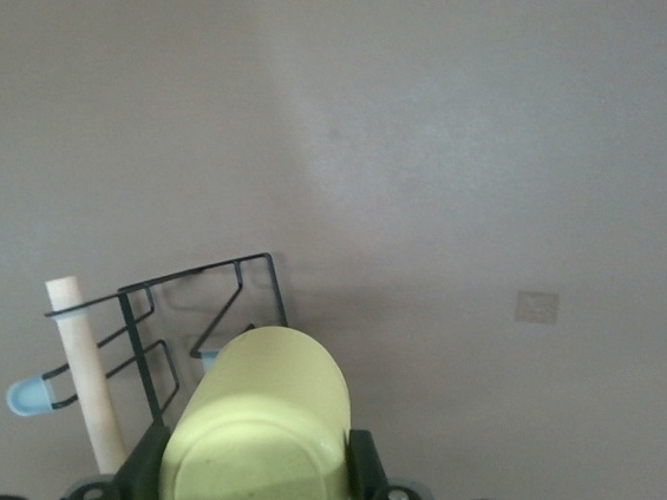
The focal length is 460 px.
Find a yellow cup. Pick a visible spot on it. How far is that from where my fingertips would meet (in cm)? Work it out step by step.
Where the fingertips would meet: pixel (262, 451), depth ≈ 16.4 cm
Yellow cup: pixel (260, 459), depth ≈ 12.9 cm
Ahead = object depth - fingertip depth = 12.9 - 16.4 = -3.5 cm
Right of the fingertips ≈ 0.2 cm
Down from the fingertips ≈ -1.0 cm
Total distance = sqrt(ahead^2 + right^2 + down^2) = sqrt((-3.5)^2 + 0.2^2 + (-1.0)^2) = 3.6 cm
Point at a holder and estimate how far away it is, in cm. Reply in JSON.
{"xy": [207, 308], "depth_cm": 37.4}
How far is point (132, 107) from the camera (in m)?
0.36
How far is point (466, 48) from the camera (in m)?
0.32
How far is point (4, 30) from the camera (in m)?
0.37
